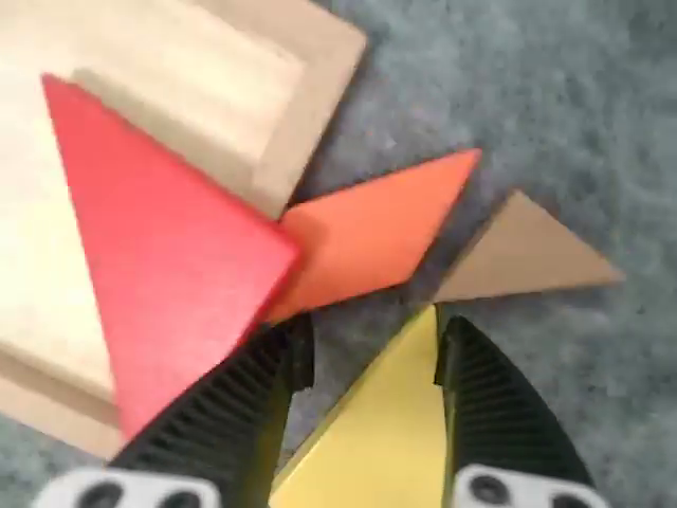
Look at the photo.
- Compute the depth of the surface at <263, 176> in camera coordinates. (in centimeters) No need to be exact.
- approximately 11 cm
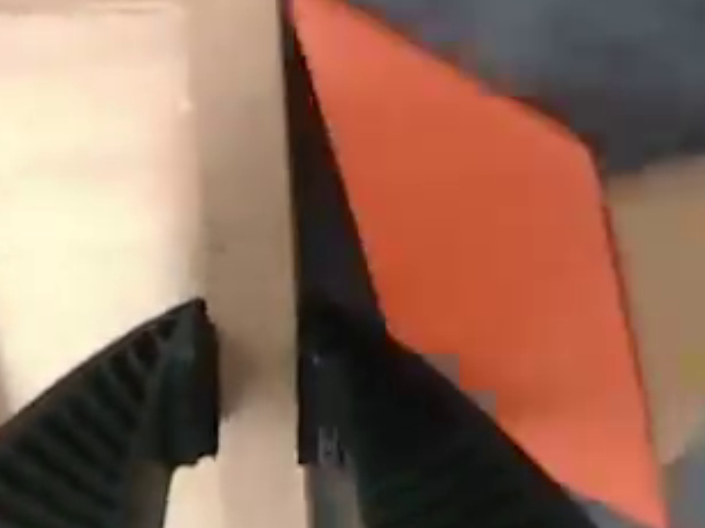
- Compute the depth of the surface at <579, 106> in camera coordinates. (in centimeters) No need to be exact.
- approximately 11 cm
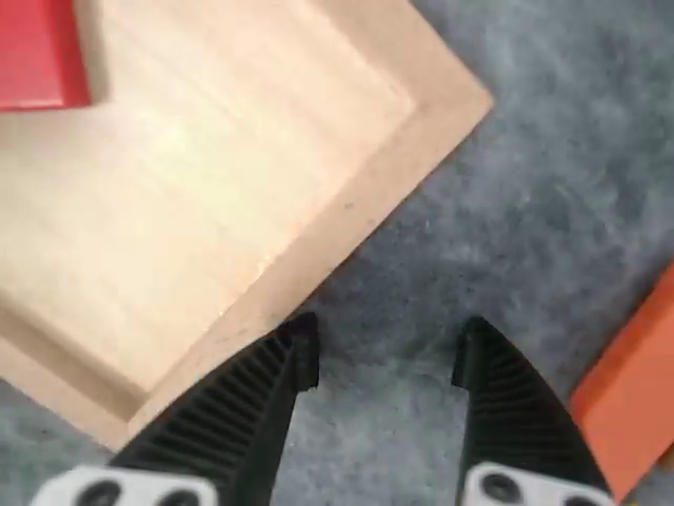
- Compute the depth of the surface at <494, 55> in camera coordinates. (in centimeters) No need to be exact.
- approximately 10 cm
